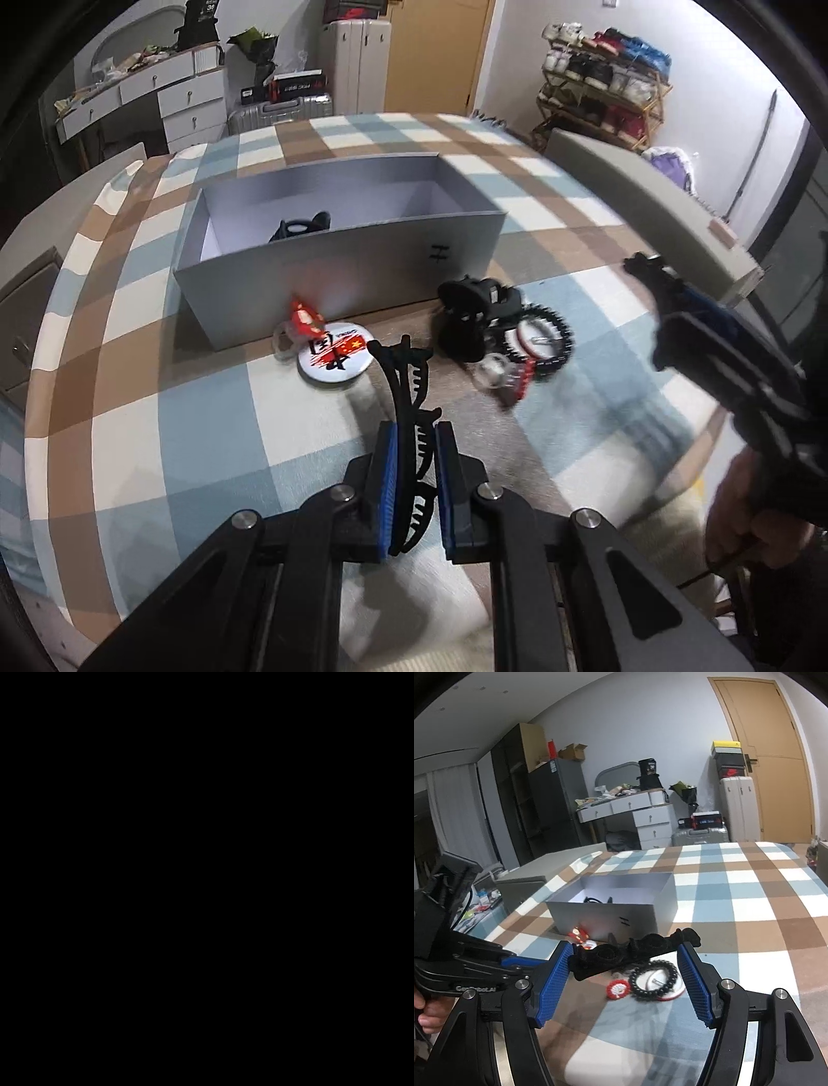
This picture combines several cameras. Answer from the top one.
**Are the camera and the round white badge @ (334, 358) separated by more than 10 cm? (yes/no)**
Yes

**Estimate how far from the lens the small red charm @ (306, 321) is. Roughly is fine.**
Roughly 16 cm

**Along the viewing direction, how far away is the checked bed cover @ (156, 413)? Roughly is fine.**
Roughly 14 cm

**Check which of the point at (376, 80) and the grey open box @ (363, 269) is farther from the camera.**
The point at (376, 80)

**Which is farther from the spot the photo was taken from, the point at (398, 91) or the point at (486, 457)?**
The point at (398, 91)

